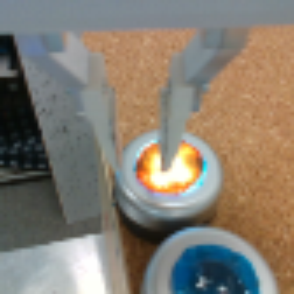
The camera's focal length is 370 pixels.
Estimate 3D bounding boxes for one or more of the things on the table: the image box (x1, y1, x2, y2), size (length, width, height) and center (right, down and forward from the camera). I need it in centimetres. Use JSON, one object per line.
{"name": "round silver tin", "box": [116, 130, 224, 231], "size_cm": [6.2, 6.1, 3.9], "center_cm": [1.3, 2.7, 23.5]}

